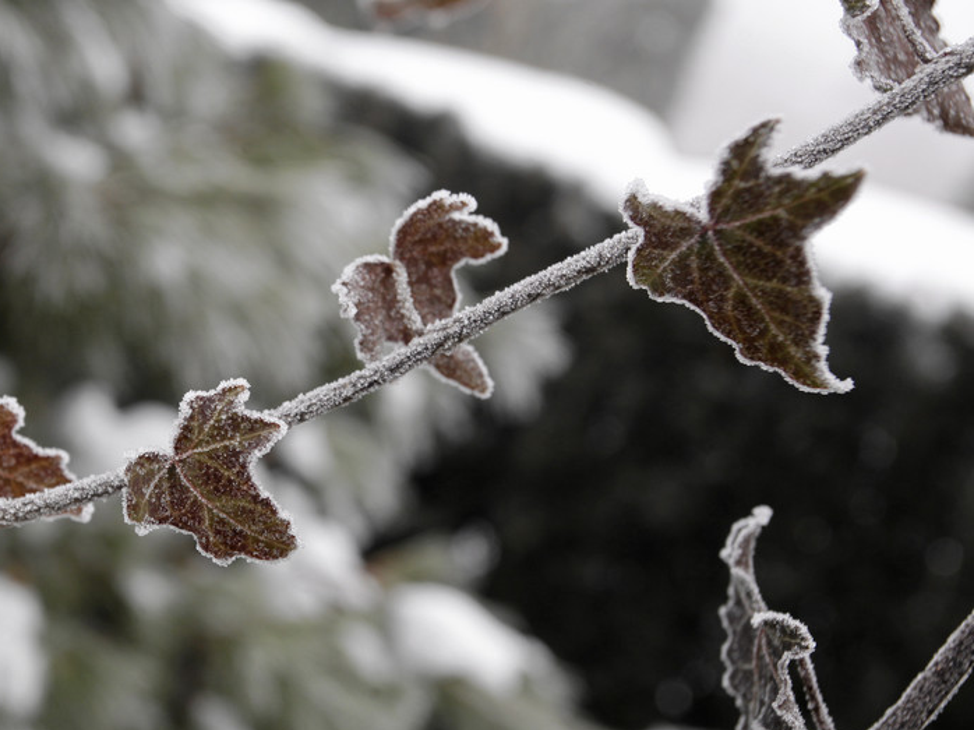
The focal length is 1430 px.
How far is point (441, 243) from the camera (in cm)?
26.6
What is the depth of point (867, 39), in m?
0.251
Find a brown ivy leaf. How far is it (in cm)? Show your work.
Pixel: (747, 258)
Edges: (710, 189), (822, 390)
Span in pixels = sqrt((822 - 710)^2 + (390 - 189)^2) = 230 px
Real span: about 3.5 cm
Depth = focal length * real span / span in pixels = 1430 * 3.5 / 230 = 21.8 cm
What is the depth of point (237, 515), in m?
0.231
